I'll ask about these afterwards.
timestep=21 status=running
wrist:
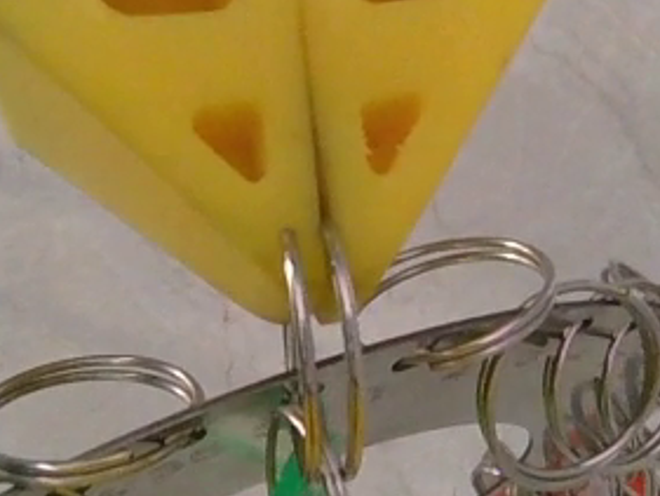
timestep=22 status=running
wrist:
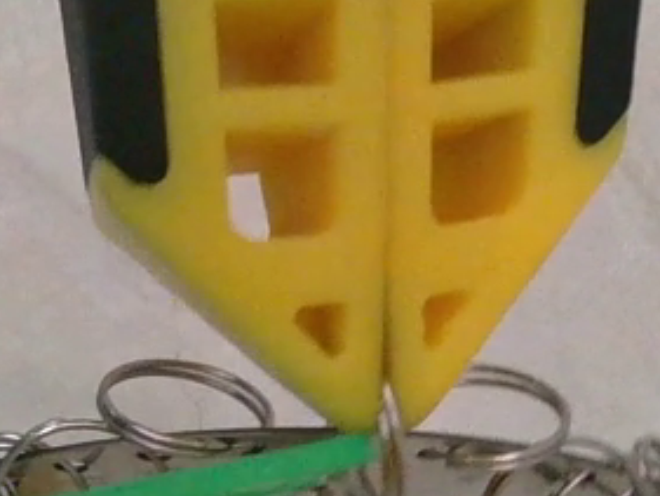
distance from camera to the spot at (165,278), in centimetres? 8.2 cm
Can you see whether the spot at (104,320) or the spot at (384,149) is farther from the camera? the spot at (104,320)
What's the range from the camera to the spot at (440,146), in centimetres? 9.2 cm
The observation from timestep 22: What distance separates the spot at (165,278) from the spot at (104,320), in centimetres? 27.4 cm
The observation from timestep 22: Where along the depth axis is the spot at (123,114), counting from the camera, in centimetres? 7.2 cm
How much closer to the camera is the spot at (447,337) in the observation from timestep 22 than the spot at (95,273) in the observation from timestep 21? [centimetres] 27.9 cm
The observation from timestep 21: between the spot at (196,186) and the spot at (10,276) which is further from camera the spot at (10,276)
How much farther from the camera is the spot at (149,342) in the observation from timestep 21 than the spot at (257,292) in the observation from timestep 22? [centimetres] 27.5 cm
